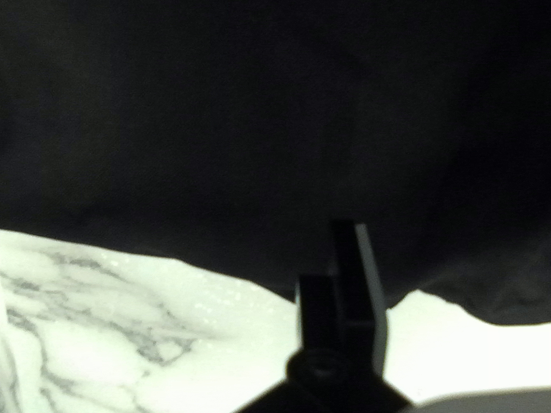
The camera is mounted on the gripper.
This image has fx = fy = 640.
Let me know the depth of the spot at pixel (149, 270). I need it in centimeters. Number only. 25.1
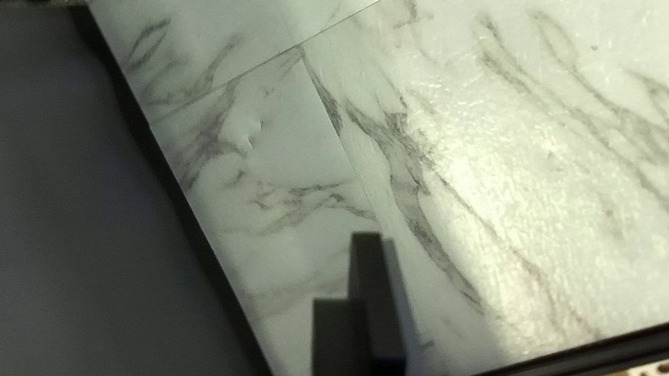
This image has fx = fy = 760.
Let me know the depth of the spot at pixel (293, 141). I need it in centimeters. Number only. 64.2
